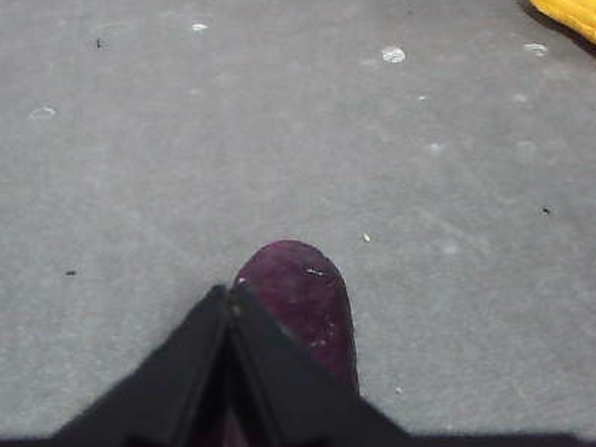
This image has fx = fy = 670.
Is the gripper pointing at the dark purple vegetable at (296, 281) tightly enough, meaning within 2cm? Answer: No.
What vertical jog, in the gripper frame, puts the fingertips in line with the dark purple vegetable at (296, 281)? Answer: Go 4.5cm down.
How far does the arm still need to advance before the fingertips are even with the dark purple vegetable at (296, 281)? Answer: Looks like 9.6cm.
